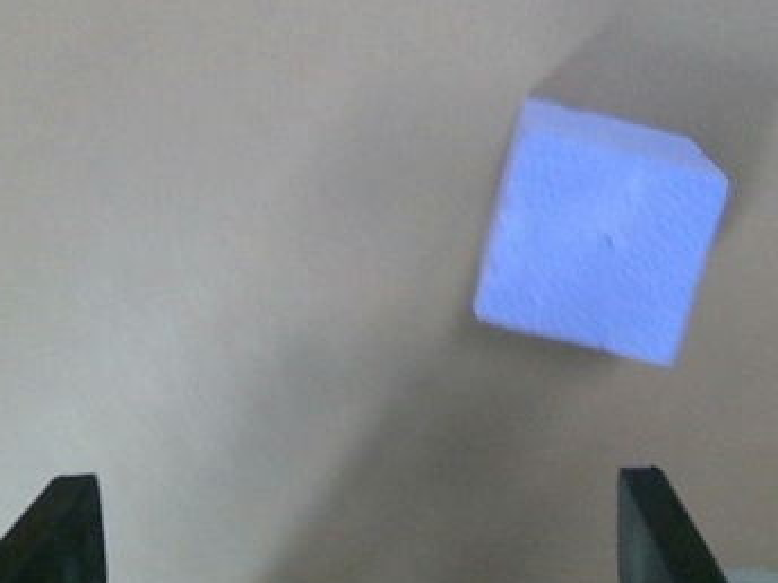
**Report fingertip-to-purple block near 602,233 range. Answer in centimeters.**
10.8 centimeters

